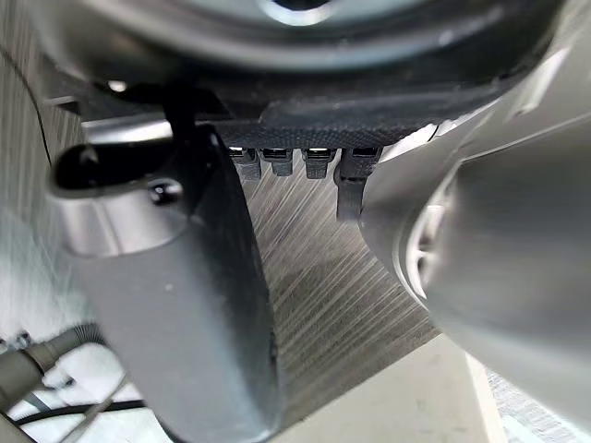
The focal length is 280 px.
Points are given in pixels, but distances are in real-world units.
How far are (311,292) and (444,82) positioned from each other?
84.0cm

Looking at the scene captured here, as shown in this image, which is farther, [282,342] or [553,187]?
[282,342]

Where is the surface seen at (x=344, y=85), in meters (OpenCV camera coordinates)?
(0.008, -0.024, 0.048)

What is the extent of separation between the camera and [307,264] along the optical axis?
32.44 inches

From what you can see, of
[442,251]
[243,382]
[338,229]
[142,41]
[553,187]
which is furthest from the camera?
[338,229]

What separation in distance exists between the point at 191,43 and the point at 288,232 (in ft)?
2.49

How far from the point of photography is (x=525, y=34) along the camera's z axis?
0.138ft

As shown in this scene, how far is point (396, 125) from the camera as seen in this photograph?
0.06 m

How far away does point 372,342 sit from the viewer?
0.86 m

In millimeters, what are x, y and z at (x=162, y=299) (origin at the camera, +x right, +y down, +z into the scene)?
(-24, 13, 49)

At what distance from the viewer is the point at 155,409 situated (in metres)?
0.06

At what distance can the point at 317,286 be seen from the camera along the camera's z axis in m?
0.84

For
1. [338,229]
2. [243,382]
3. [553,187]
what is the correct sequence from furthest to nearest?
[338,229], [553,187], [243,382]

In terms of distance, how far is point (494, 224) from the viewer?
4.05 inches

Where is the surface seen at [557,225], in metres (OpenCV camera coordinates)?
(0.078, 0.000, 0.083)

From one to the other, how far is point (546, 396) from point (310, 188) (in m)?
0.66

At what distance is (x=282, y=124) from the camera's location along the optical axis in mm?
62

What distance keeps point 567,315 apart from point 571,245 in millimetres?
20

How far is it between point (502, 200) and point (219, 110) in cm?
10.4

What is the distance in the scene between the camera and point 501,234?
0.326ft

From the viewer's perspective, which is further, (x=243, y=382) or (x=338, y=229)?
(x=338, y=229)

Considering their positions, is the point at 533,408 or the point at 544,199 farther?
the point at 533,408

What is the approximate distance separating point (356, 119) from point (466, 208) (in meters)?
0.08
